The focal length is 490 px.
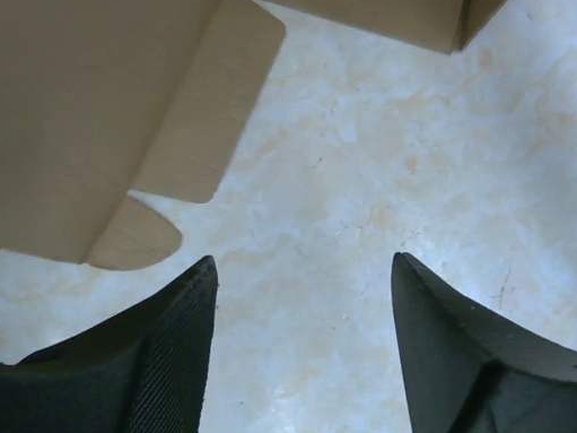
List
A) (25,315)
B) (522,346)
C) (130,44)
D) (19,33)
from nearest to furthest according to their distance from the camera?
(522,346) → (19,33) → (130,44) → (25,315)

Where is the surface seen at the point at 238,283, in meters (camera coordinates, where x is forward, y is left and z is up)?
(0.358, 0.036, -0.048)

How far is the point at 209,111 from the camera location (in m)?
0.372

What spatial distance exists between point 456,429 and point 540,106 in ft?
1.225

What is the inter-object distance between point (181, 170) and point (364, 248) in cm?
14.8

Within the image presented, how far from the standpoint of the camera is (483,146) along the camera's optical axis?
0.381m

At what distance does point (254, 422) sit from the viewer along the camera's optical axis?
34.7cm

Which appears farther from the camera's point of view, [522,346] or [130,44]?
[130,44]

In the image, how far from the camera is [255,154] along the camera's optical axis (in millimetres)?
370

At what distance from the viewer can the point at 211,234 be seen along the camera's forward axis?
14.20 inches

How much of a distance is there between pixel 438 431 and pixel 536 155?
0.346 metres

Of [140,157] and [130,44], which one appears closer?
[130,44]

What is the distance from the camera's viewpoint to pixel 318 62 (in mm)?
381

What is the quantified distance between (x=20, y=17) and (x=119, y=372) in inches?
5.90

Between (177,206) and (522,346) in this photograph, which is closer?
(522,346)

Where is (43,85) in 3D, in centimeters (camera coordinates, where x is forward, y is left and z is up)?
(20.0, 10.0, 5.3)

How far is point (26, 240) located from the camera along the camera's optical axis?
0.842 feet

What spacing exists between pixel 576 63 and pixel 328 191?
0.789 feet

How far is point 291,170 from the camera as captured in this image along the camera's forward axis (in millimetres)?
370

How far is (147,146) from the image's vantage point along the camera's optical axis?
355mm

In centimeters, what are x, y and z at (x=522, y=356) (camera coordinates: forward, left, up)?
(7.3, -3.6, -2.1)

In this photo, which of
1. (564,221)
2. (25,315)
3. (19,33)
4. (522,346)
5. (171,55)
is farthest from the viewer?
(564,221)

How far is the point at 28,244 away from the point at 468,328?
9.56 inches
